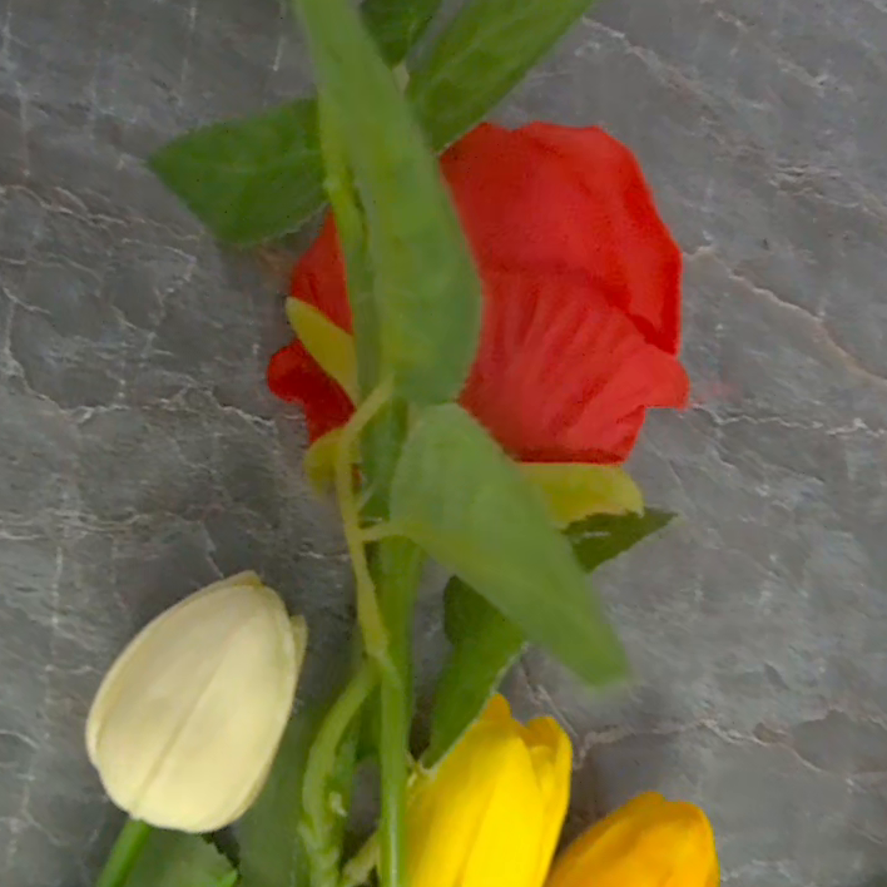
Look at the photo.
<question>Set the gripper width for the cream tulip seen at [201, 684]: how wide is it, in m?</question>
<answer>0.032m</answer>
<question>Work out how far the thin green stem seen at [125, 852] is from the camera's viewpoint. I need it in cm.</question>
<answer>15.7cm</answer>
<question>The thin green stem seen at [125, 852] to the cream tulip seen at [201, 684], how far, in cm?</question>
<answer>3.8cm</answer>
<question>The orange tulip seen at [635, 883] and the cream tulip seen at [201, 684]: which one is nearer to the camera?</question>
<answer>the cream tulip</answer>
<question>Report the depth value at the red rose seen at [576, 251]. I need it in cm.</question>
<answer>15.2cm</answer>
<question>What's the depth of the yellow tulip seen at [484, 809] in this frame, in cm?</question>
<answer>16.3cm</answer>
